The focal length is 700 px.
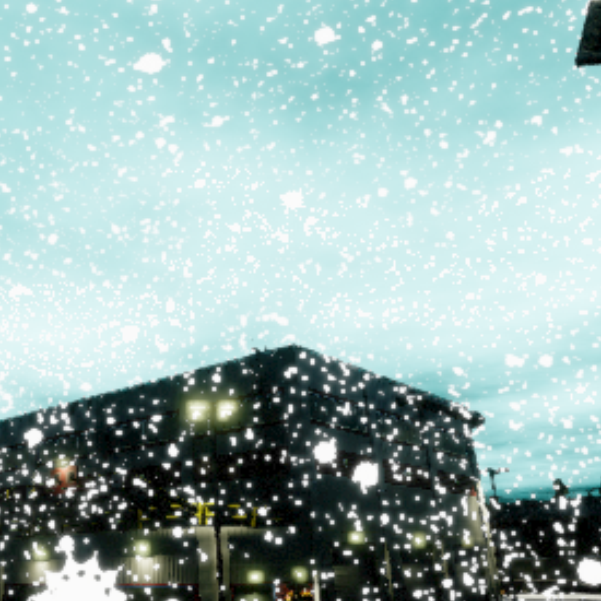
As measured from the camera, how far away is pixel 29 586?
36.8 m

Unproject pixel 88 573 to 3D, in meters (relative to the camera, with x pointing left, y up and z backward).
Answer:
(0.39, -0.50, -1.22)

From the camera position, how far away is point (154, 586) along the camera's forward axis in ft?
106

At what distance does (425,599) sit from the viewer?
155 ft

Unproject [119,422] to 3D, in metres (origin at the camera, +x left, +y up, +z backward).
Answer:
(12.99, -8.60, -47.25)

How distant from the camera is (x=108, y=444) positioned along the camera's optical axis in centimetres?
4740

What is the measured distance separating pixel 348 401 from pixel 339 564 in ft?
32.0

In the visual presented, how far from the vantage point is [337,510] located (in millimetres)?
40466

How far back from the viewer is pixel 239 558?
32181mm

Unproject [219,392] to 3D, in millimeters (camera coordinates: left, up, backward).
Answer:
(5437, -5712, -43166)

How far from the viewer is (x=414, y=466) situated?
50291mm

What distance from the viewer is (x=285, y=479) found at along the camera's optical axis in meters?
39.2

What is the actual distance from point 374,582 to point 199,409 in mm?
17522

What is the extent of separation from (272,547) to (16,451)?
92.5 ft

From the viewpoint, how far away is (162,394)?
4566 centimetres

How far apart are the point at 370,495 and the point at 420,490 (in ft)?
23.4
